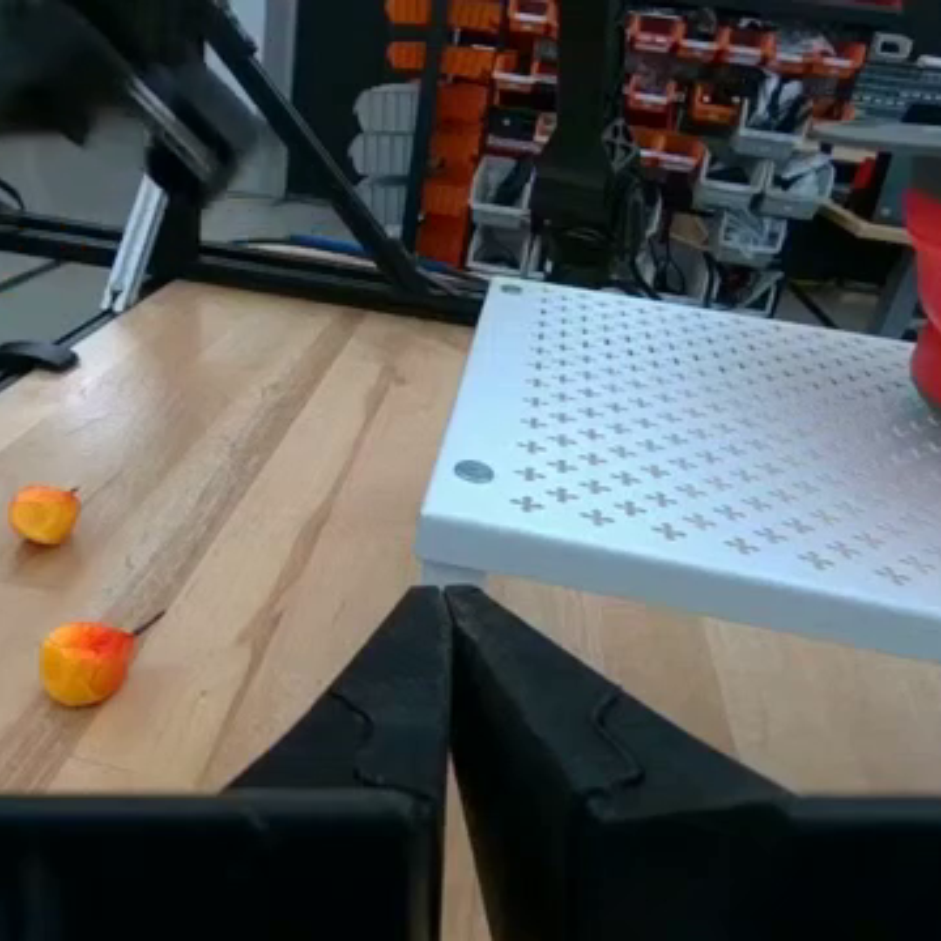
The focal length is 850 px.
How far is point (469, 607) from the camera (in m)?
0.10
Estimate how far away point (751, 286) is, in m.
2.38
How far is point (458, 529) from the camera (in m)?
0.18
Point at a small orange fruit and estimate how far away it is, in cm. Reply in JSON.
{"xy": [48, 505], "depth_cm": 38.5}
